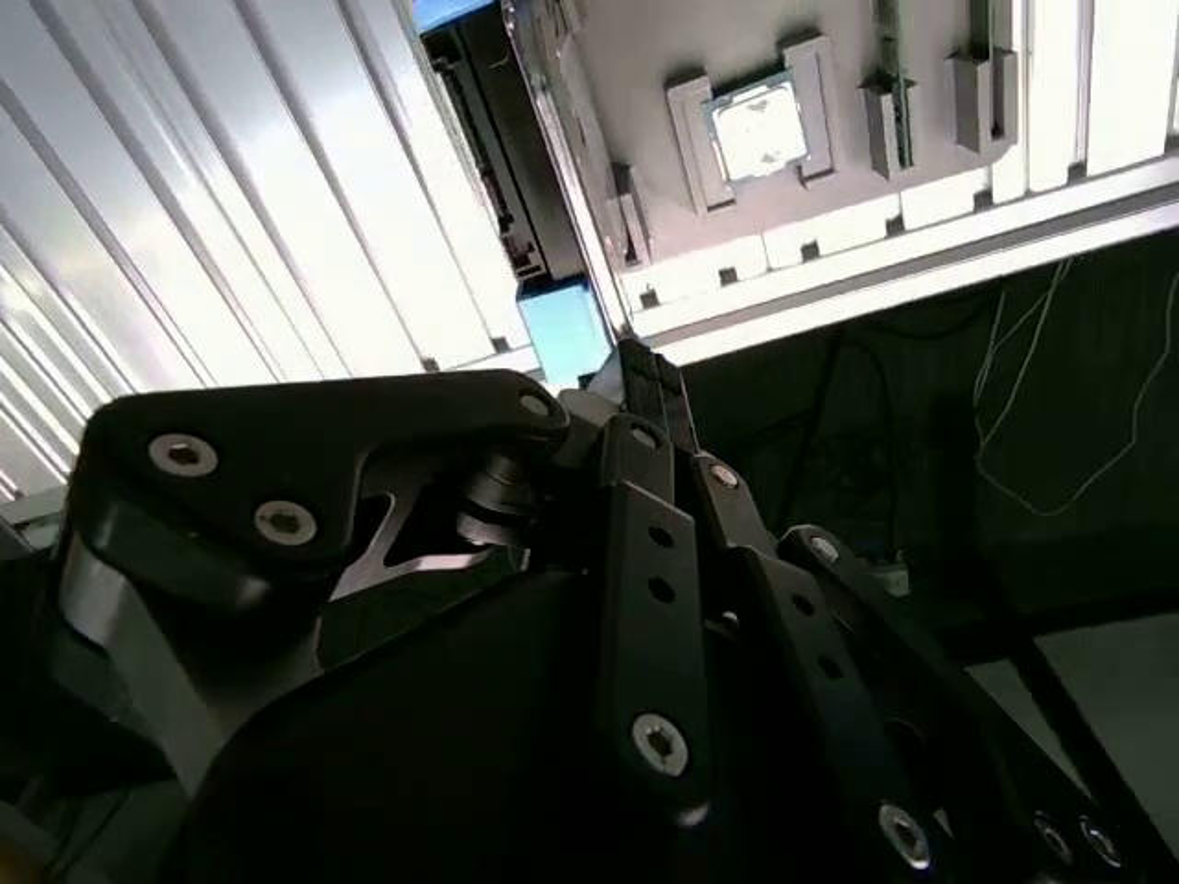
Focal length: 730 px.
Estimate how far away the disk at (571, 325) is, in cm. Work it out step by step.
Physical size ≈ 2.0 cm
Opposite edges: (532, 340), (601, 315)
Size in the image = √((601 - 532)² + (340 - 315)²) = 73 px
Distance from the camera = focal length × physical size / size in the image = 730 × 2.0 / 73 = 20.0 cm
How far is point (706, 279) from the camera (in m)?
0.357
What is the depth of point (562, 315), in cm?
19.5
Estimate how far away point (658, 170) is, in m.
0.319
